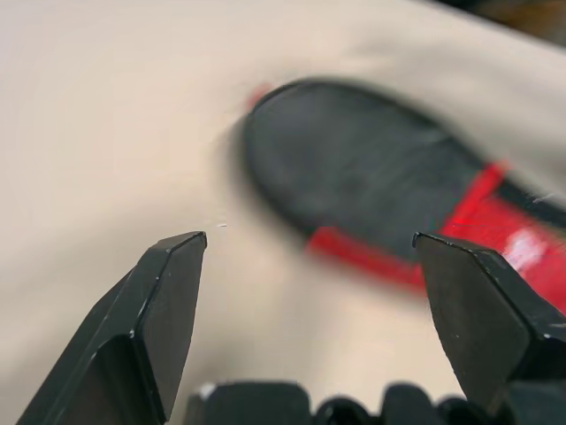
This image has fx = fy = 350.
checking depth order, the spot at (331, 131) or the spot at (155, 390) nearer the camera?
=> spot at (155, 390)
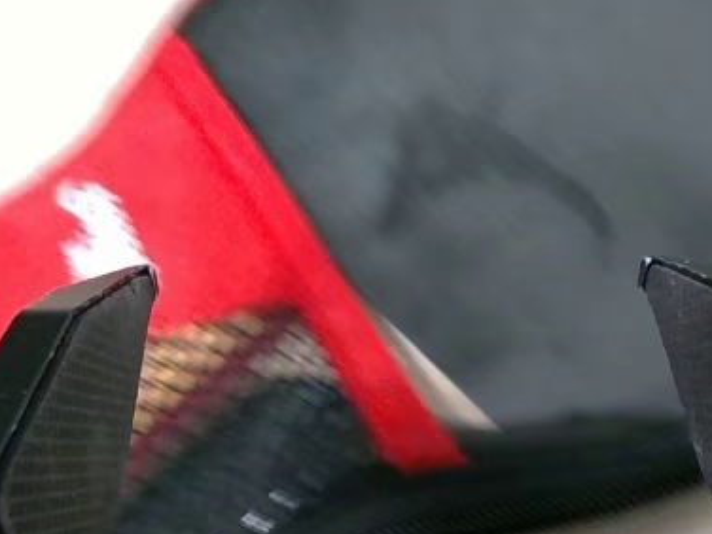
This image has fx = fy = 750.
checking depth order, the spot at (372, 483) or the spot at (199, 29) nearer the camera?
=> spot at (372, 483)
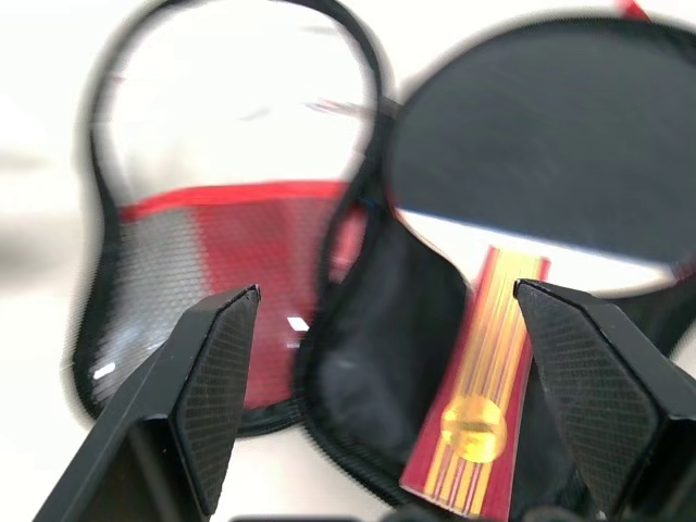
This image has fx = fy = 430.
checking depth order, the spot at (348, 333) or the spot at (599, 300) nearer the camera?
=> spot at (599, 300)
